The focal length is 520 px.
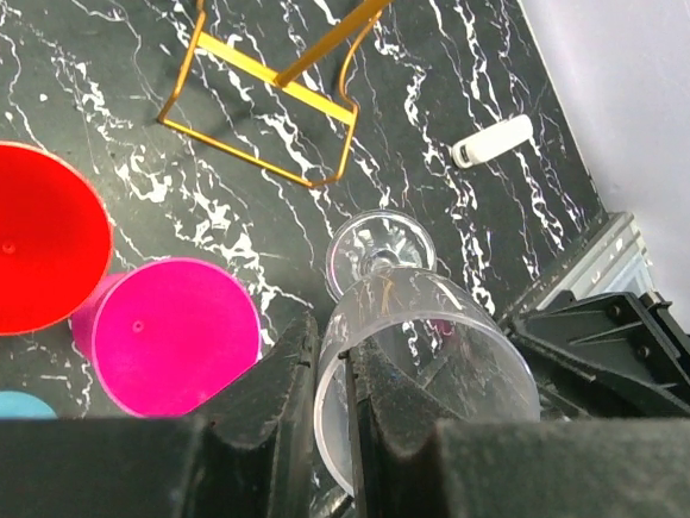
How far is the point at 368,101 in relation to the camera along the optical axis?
527 mm

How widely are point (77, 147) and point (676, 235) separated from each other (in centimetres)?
76.1

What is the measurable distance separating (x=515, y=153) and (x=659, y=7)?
221 mm

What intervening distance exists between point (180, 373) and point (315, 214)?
25.5 centimetres

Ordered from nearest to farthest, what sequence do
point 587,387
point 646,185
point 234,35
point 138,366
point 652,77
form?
point 138,366
point 587,387
point 234,35
point 652,77
point 646,185

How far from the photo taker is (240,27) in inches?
17.91

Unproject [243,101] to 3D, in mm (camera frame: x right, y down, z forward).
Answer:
(-90, -138, 454)

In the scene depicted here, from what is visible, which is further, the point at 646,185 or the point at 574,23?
the point at 646,185

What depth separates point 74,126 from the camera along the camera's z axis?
0.380 m

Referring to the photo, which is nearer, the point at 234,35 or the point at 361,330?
the point at 361,330

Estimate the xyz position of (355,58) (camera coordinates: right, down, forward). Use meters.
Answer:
(0.010, -0.201, 0.520)

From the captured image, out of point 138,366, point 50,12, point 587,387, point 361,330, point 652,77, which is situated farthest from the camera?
point 652,77

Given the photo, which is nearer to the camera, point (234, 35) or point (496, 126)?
point (234, 35)

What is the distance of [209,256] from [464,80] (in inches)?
14.49

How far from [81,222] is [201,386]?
0.103m

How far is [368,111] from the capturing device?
20.72 inches

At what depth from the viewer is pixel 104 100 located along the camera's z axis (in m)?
0.392

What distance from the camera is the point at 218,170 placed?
17.27 inches

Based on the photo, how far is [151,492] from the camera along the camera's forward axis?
3.0 centimetres

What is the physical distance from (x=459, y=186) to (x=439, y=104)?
0.311ft

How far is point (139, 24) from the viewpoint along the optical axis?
0.408 metres

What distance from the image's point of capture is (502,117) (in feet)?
2.088

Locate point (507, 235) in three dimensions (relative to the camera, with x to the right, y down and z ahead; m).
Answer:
(0.199, -0.029, 0.632)
